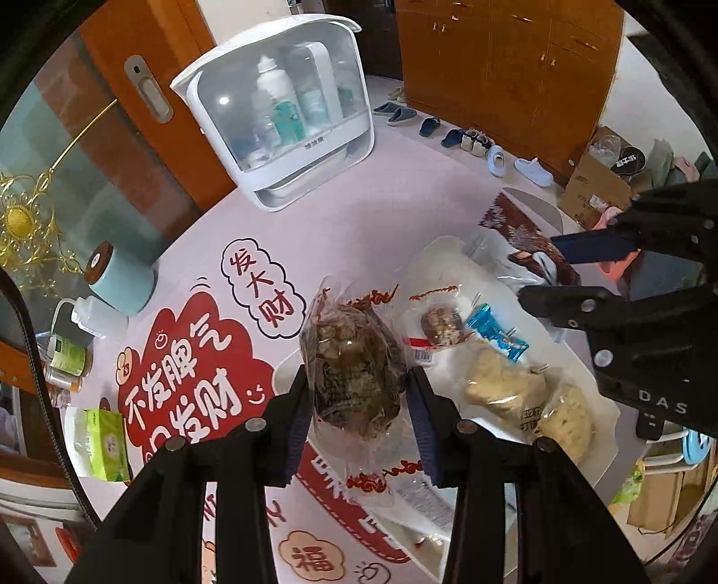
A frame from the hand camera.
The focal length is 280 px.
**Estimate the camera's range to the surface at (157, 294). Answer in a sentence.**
By my estimate, the surface at (157, 294) is 0.434m from the camera.

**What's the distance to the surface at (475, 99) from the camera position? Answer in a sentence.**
The distance from the camera to the surface at (475, 99) is 1.284m.

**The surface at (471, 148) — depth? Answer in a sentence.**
By my estimate, the surface at (471, 148) is 1.439m from the camera.

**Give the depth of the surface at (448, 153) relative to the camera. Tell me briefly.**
The depth of the surface at (448, 153) is 1.485m.

